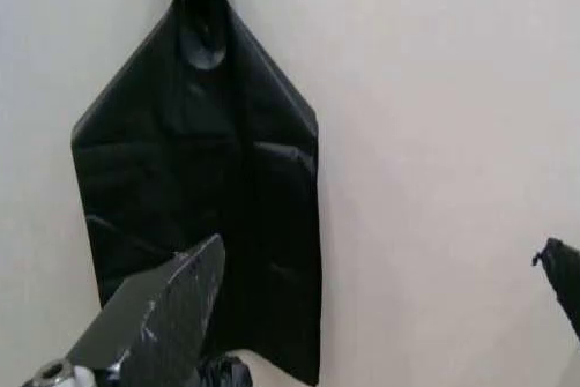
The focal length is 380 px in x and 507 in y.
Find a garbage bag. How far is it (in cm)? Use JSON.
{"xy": [195, 146], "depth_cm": 46.3}
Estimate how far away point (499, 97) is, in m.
0.47
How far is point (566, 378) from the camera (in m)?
0.55
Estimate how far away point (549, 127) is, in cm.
47.4
